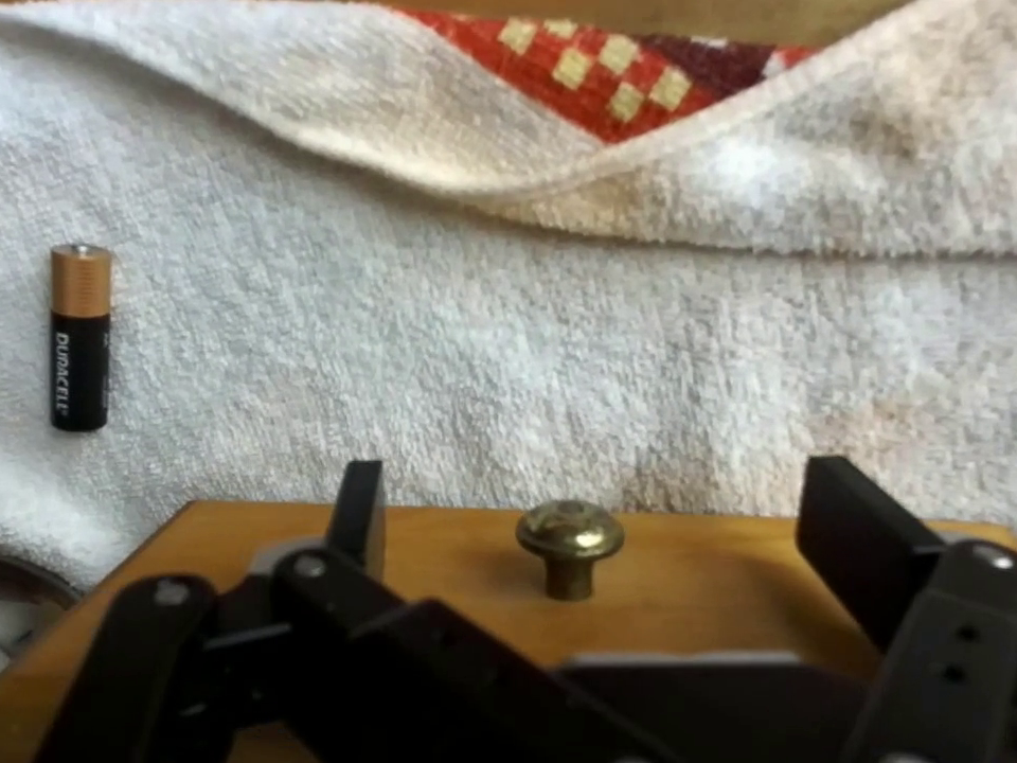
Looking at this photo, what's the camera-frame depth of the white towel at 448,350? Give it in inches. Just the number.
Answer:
7.5
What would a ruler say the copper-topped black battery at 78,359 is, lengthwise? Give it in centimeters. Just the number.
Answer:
5.0
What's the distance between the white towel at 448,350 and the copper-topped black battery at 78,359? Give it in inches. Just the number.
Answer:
3.8
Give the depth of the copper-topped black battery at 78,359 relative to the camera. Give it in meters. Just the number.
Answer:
0.200
